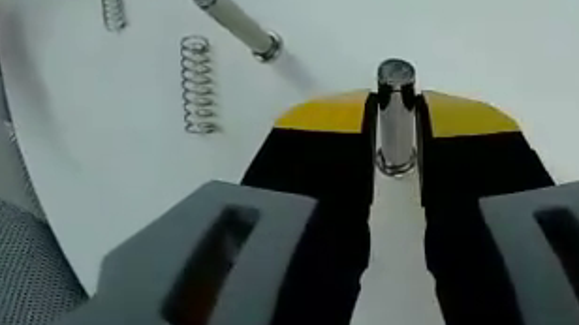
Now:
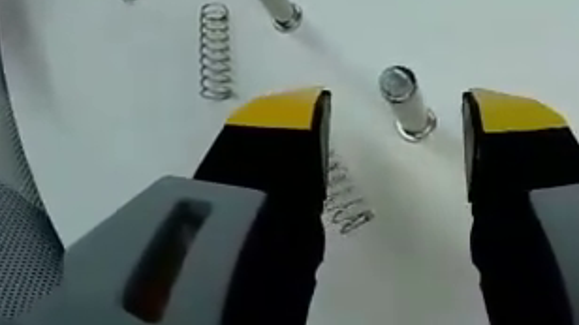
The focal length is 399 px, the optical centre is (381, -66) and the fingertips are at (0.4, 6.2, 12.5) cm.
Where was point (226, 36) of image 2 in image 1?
[207, 69]
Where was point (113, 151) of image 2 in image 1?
[112, 181]
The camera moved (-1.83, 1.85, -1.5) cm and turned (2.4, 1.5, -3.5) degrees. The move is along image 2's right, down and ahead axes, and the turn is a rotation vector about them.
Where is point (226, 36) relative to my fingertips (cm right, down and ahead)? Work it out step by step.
Same point in image 1: (207, 69)
Lens distortion: too large to triangulate
Depth by eye ~ 19.9 cm
Right of the camera ~ -8.4 cm
Down from the camera ~ 5.5 cm
Offset = (right, down, depth) - fingertips = (-8.4, 5.5, 19.9) - (0.4, 6.2, 12.5) = (-8.8, -0.7, 7.4) cm
Between the fingers? no
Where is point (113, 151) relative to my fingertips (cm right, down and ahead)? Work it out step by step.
Same point in image 1: (112, 181)
Lens distortion: too large to triangulate
Depth by eye ~ 15.3 cm
Right of the camera ~ -14.3 cm
Down from the camera ~ 11.6 cm
Offset = (right, down, depth) - fingertips = (-14.3, 11.6, 15.3) - (0.4, 6.2, 12.5) = (-14.7, 5.4, 2.8) cm
Between the fingers? no
